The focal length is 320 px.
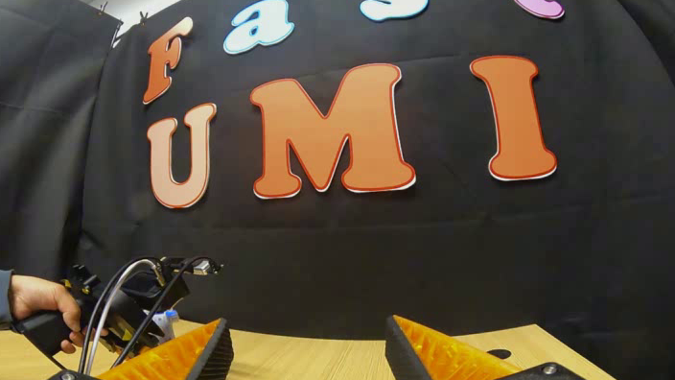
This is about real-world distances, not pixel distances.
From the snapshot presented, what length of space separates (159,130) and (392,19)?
75.8 centimetres

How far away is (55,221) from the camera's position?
0.688 metres

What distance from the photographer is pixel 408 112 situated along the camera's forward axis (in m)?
0.582

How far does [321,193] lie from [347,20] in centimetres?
48.9

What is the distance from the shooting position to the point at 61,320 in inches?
7.74

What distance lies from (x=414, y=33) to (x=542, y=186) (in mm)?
458

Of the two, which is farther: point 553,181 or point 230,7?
point 230,7

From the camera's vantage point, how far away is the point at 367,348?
0.542 metres

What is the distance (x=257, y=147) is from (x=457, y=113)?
44.8 centimetres

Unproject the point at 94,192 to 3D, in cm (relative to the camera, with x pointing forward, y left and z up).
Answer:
(83.0, 85.0, -0.9)

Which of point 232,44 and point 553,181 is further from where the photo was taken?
point 232,44

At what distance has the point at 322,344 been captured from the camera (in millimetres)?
585

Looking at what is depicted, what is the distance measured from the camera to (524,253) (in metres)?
0.505

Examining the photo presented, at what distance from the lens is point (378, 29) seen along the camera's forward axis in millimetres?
627

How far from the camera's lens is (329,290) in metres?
0.622

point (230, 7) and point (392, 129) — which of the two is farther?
point (230, 7)

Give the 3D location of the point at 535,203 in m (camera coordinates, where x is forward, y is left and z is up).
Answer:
(0.502, -0.385, -0.030)

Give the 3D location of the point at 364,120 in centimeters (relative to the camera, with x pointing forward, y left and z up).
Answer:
(60.5, -5.7, 15.9)

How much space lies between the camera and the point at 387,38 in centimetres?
61.5

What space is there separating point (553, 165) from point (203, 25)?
1.104 m

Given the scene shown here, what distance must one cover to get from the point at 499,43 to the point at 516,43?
44 millimetres

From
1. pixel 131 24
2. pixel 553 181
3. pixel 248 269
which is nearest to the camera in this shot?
pixel 553 181

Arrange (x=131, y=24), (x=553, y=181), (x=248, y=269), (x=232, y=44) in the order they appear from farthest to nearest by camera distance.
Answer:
(x=131, y=24), (x=232, y=44), (x=248, y=269), (x=553, y=181)
